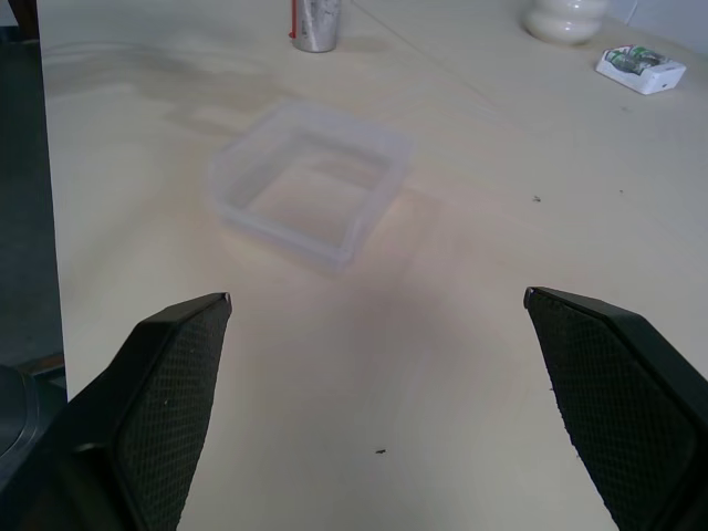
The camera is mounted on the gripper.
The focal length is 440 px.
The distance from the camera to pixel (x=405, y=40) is 53.2 centimeters.
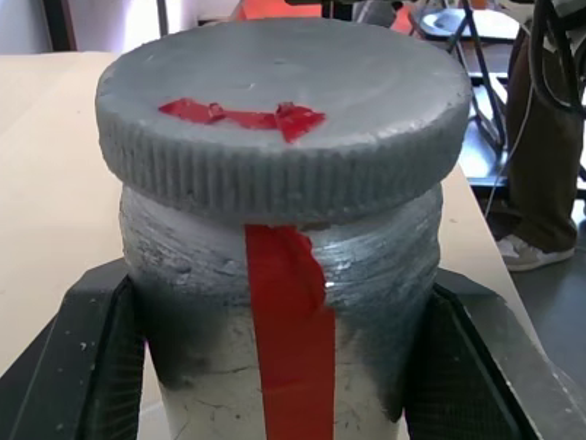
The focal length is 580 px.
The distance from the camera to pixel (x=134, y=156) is 6.3 centimeters.
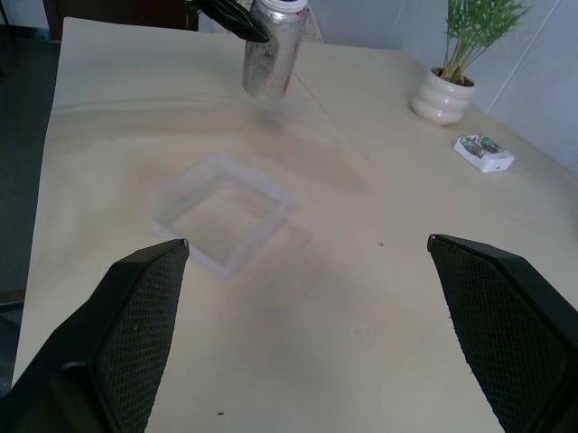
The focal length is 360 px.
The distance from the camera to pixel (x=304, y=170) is 45.4 centimeters.
